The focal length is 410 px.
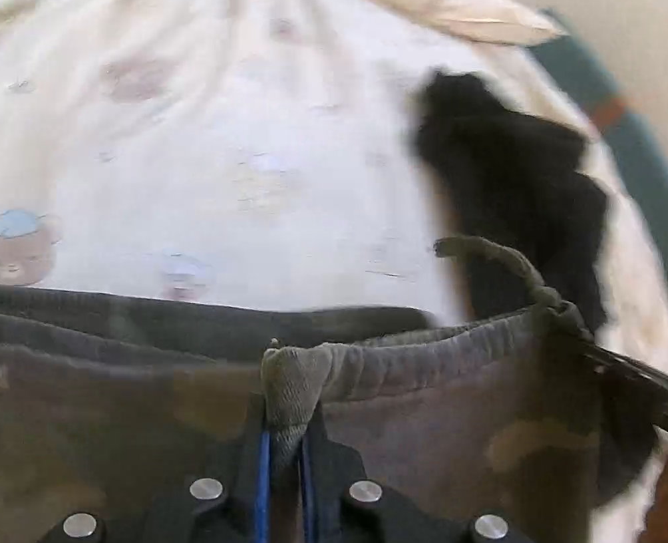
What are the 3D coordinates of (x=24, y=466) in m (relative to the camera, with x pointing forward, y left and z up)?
(0.103, 0.109, -0.068)

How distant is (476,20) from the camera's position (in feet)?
2.385

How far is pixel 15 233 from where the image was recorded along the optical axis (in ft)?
0.571

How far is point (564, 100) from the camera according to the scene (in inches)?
31.10

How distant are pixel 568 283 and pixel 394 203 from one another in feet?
0.650

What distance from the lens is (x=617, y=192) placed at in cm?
68.9

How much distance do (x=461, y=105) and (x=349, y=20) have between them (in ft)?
0.865

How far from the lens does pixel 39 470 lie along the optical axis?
0.105 metres

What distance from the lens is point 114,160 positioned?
0.748ft

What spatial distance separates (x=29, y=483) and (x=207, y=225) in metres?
0.180

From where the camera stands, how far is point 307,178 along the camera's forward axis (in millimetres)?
310

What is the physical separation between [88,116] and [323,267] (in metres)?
0.196

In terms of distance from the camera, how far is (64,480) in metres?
0.107

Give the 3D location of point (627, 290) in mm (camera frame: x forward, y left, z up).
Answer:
(564, -501, -16)

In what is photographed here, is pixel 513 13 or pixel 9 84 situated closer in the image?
pixel 9 84

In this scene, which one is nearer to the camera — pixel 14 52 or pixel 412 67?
pixel 14 52

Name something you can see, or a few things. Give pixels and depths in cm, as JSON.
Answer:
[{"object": "cream bed sheet", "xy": [148, 113], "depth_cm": 25.9}]
